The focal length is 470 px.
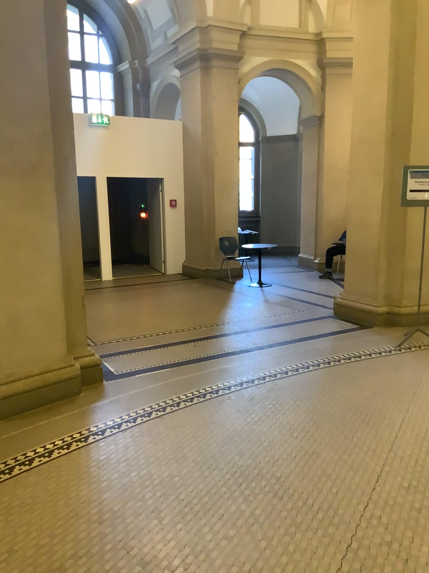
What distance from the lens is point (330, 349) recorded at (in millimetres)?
4703

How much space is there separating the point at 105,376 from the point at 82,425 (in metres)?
0.88

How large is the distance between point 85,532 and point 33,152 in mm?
2500

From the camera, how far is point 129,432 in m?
3.13

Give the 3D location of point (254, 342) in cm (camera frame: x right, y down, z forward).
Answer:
(43, 65, 495)

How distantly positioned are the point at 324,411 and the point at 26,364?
2206 millimetres

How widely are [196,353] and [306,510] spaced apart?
8.01ft

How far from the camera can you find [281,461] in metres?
2.77

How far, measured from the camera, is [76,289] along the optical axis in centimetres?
387

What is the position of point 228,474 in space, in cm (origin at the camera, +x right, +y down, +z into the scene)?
(8, 108, 264)

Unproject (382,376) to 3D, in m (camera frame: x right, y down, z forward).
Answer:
(1.43, 0.81, 4.03)

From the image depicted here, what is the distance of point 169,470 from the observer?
8.83 feet

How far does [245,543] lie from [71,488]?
0.99m

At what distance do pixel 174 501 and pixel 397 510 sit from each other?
1.10 m

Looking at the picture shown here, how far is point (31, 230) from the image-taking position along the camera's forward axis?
346 cm

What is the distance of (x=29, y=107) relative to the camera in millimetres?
3334

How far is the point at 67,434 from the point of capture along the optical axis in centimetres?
311

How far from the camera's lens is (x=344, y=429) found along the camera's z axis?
3119 millimetres
